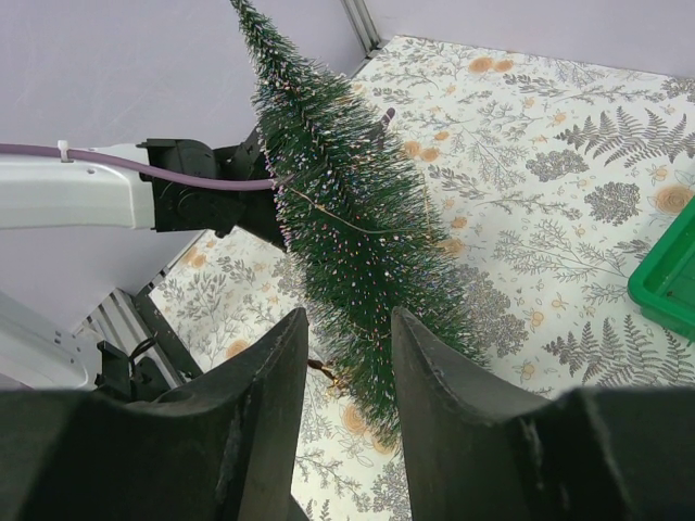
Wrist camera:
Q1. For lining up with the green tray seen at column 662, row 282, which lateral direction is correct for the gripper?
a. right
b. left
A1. a

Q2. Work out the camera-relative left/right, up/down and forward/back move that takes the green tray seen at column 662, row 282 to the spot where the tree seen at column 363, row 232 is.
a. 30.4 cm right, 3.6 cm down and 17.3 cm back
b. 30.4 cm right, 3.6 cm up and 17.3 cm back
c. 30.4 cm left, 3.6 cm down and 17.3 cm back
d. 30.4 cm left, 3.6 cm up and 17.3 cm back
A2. d

